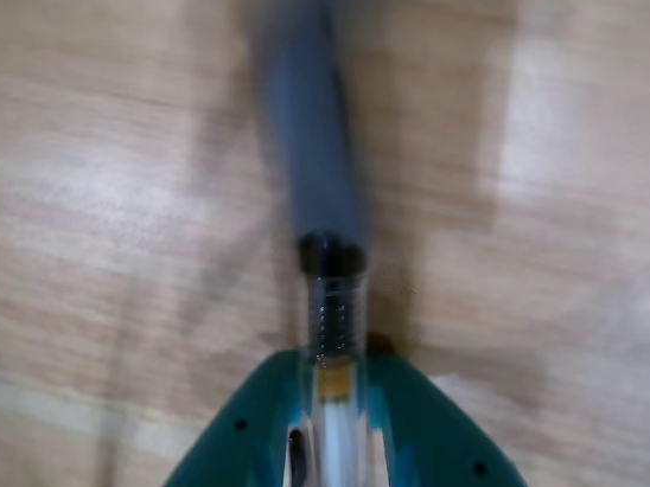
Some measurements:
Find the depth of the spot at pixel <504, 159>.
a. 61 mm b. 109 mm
b.
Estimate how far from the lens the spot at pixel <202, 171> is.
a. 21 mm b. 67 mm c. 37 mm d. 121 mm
d.
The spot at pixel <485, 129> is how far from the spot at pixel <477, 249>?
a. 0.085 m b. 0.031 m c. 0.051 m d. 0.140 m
b.
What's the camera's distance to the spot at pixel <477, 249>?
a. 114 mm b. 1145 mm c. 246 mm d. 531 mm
a.
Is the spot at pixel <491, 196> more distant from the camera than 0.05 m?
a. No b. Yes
b.
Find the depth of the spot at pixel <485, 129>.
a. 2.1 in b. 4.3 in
b.
